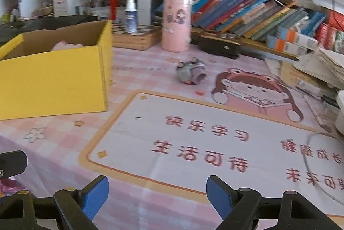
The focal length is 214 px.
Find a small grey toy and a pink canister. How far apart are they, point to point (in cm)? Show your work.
Small grey toy: pixel (191, 71), depth: about 41.6 cm
Pink canister: pixel (177, 23), depth: about 54.4 cm
Gap in the image plane: about 17.6 cm
Depth gap = 54.4 - 41.6 = 12.8 cm
Total distance = sqrt(gap in the image plane^2 + depth gap^2) = sqrt(17.6^2 + 12.8^2) = 21.8 cm
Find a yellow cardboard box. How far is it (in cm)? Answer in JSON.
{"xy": [47, 87], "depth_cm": 30.8}
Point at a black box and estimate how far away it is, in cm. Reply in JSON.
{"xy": [219, 43], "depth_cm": 57.7}
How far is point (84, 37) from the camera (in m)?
0.45
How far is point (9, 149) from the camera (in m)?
0.32
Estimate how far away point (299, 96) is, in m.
0.44
